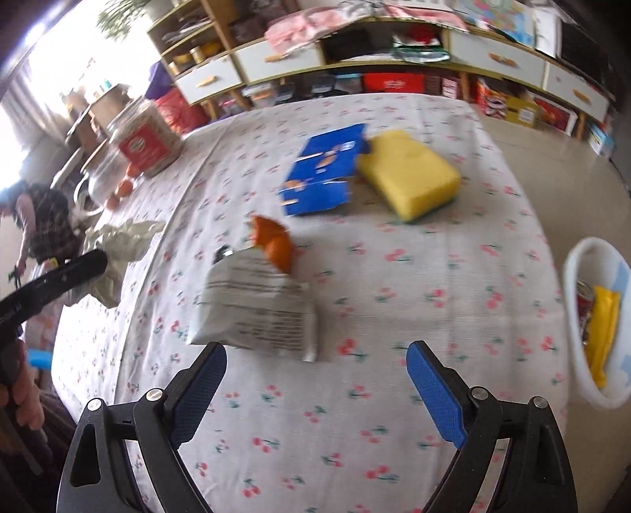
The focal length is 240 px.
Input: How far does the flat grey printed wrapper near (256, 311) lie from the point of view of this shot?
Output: 15.3 centimeters.
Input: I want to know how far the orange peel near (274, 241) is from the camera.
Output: 18.4 centimeters.
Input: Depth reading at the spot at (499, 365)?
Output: 12.0 centimeters.
